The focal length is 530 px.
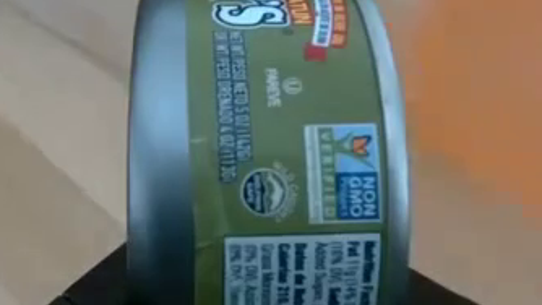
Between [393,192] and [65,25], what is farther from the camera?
[65,25]

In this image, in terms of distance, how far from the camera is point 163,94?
71 mm

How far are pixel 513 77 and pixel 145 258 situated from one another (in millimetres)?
226

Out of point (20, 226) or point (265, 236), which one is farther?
point (20, 226)

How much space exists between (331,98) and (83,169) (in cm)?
16.4

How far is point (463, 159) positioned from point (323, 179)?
0.570 ft

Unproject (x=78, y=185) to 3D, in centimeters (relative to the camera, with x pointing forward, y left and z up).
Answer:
(20.8, 7.9, -1.4)

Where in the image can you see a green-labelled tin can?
[258,193]

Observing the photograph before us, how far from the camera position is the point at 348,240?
70 millimetres

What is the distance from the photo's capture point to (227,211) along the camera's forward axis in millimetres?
68

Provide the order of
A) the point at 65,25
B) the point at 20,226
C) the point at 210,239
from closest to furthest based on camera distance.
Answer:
the point at 210,239
the point at 20,226
the point at 65,25

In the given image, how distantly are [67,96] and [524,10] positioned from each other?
0.22 m

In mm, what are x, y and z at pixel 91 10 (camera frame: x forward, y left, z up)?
(255, 90, 72)

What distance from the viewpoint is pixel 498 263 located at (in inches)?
8.24

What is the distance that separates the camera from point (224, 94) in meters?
0.07

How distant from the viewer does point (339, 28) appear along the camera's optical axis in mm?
79

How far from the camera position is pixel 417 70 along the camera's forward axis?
25.1 cm

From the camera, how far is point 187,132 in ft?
0.23
